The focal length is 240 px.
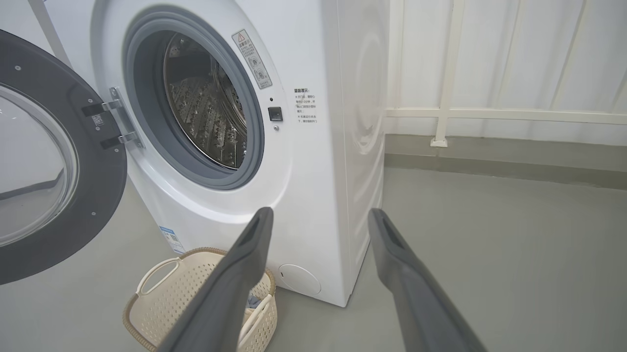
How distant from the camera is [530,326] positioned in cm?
46.9

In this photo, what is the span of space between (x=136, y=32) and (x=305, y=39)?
32.3cm

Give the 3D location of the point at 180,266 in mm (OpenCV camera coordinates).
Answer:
(-317, 217, 575)

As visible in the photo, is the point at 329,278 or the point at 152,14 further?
the point at 329,278

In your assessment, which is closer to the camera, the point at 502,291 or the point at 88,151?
the point at 88,151

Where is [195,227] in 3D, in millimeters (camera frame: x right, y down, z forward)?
(-300, 131, 614)

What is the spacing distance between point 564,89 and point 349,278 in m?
1.023

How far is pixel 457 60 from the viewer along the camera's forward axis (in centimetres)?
91.5

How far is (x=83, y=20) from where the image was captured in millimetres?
411

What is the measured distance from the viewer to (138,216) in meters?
1.006

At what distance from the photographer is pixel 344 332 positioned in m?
0.513

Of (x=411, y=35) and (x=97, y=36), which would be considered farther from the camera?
(x=411, y=35)

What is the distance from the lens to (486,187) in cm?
90.6

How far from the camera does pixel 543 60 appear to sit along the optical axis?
0.806m

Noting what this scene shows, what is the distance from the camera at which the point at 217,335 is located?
0.178 ft

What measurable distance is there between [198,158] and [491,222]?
86.1 cm

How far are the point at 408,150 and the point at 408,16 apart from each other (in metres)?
0.532

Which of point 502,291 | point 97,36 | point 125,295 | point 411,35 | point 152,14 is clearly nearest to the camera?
point 152,14

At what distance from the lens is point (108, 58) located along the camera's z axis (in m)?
0.447

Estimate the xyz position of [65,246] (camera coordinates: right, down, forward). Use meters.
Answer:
(-0.516, 0.147, 0.481)

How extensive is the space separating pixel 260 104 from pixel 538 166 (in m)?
1.058

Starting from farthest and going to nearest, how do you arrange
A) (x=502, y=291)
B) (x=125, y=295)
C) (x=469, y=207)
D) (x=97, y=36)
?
1. (x=469, y=207)
2. (x=125, y=295)
3. (x=502, y=291)
4. (x=97, y=36)

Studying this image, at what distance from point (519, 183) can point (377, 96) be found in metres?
0.770
